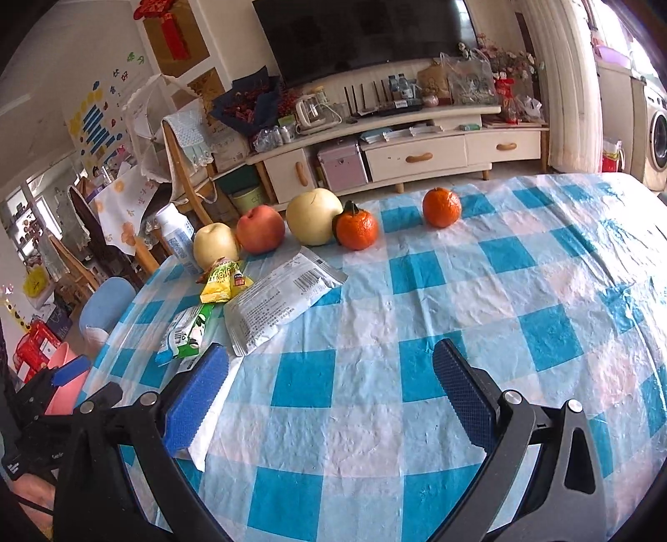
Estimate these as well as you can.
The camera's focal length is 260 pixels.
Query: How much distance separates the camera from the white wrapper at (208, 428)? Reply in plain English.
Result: Maybe 17.3 cm.
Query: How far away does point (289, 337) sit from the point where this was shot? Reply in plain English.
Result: Around 25.1 cm.
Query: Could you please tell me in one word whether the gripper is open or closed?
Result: Open
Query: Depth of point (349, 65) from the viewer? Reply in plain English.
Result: Maybe 110.4 cm.
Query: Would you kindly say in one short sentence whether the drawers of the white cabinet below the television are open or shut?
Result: The drawers are shut.
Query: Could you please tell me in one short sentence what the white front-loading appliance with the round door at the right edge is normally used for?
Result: It is normally used for washing clothes.
